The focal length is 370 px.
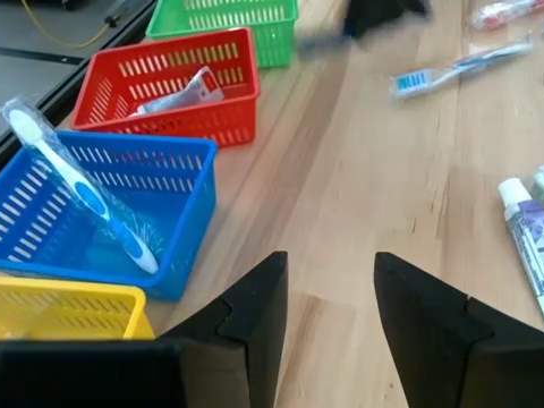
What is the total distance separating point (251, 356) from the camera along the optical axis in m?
0.063

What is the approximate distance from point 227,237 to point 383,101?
7.90 inches

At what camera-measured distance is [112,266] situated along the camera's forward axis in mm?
281

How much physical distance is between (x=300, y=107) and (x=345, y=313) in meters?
0.210

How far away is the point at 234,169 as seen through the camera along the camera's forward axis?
323mm

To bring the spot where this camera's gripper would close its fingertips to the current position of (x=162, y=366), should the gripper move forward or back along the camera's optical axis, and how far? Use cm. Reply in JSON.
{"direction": "back", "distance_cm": 7.2}

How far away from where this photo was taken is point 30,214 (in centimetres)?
29.0

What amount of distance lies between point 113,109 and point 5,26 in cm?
293.9

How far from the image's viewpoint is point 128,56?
14.54 inches

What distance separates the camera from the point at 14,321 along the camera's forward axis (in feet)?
0.801

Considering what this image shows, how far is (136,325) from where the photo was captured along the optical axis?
0.636 ft

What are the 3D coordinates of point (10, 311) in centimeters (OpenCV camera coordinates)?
(-15.9, 6.6, 23.5)

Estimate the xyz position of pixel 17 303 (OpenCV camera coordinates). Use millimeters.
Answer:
(-150, 59, 227)

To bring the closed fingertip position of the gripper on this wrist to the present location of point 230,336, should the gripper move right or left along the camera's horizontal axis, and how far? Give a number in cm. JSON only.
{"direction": "left", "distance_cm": 2.5}

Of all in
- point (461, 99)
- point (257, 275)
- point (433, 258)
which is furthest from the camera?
point (461, 99)

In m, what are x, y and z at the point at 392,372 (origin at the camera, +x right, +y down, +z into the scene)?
(0.071, 0.099, 0.209)

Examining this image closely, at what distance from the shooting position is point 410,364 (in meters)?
0.078

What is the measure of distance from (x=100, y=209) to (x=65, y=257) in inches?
2.23

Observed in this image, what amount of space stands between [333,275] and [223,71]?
9.54 inches

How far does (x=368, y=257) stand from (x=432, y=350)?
0.191m

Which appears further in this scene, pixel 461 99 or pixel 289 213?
pixel 461 99

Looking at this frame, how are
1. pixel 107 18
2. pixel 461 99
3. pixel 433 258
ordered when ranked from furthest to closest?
pixel 107 18 → pixel 461 99 → pixel 433 258

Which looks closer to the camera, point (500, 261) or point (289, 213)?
point (500, 261)

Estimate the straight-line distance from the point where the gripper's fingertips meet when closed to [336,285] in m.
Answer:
0.145

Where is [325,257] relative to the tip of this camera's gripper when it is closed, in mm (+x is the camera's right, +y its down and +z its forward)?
(20, 18, 151)

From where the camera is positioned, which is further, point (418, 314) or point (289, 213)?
point (289, 213)

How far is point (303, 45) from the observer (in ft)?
1.394
